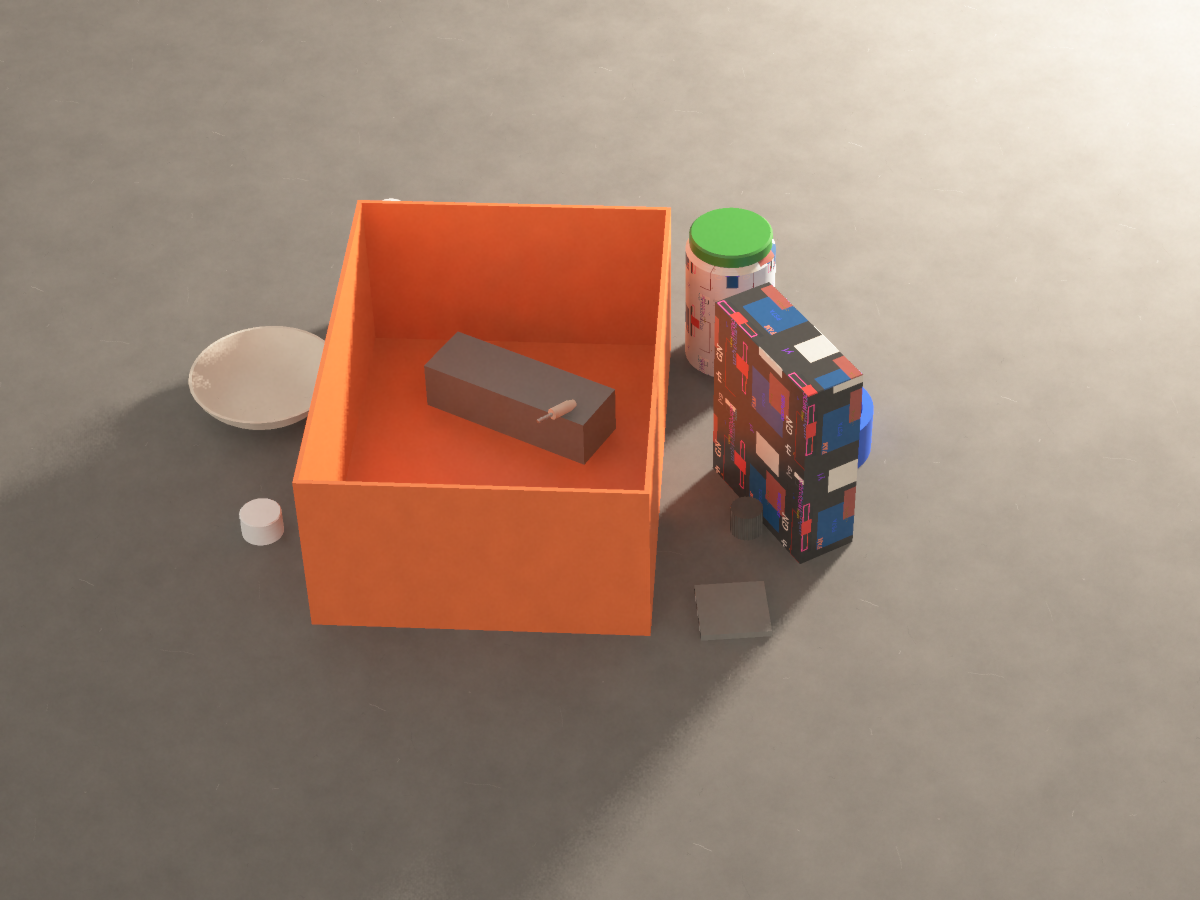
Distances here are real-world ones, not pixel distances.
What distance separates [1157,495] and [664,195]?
0.656 m

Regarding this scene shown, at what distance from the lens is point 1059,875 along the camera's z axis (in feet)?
6.581

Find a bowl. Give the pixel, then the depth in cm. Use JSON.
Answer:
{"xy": [258, 377], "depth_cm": 247.7}

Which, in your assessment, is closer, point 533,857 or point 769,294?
point 533,857

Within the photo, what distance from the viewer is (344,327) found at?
91.78 inches

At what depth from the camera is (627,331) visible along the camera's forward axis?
98.16 inches

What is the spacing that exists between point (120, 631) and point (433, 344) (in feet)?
1.530

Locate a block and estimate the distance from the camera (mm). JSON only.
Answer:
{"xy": [520, 397], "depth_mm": 2372}

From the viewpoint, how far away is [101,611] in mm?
2246

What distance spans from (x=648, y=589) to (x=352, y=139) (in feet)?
2.719

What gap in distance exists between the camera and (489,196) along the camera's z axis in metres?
2.699

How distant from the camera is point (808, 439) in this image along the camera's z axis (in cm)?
217.3

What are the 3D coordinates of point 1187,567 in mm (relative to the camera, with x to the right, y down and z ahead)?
(527, 105, 2261)

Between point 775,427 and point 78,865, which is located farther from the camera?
point 775,427

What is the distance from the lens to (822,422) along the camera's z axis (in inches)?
85.40

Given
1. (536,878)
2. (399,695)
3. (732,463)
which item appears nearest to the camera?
(536,878)

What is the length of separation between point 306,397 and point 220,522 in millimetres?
183

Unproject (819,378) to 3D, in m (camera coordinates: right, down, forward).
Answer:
(0.188, -0.061, 2.156)

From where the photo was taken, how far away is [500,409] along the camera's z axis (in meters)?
2.389
